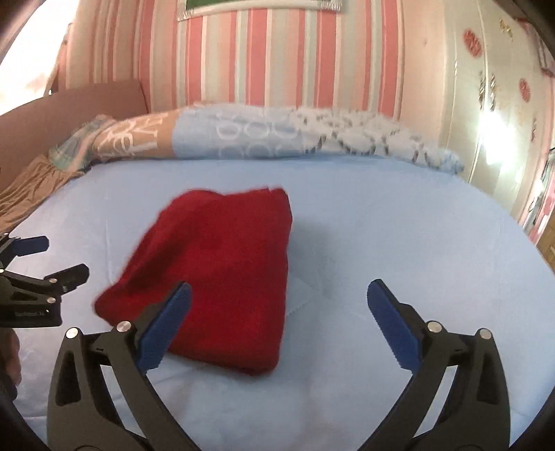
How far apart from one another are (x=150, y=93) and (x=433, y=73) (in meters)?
2.192

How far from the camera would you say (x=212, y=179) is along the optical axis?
0.560 metres

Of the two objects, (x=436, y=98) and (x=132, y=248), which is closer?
(x=132, y=248)

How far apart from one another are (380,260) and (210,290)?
25.2cm

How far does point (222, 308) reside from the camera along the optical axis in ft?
0.596

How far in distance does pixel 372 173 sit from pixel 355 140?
147 mm

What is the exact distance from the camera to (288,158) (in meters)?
0.728

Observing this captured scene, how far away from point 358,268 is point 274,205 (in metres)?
0.152

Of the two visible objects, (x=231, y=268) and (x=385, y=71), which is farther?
(x=385, y=71)

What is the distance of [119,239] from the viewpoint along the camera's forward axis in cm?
32.7

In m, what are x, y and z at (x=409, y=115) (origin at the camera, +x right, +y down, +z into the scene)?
(0.979, -0.790, 1.227)

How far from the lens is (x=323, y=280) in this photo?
0.907 ft

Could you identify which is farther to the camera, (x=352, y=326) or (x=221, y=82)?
(x=221, y=82)

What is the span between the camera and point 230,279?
0.202m

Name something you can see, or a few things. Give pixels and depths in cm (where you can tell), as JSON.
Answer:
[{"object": "garment", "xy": [222, 250], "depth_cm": 22.5}, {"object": "white wardrobe", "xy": [485, 104]}]

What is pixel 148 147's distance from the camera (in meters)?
0.720

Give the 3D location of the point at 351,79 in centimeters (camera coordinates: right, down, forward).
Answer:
(56.2, -107.6, 129.9)

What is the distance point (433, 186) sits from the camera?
57.0 centimetres
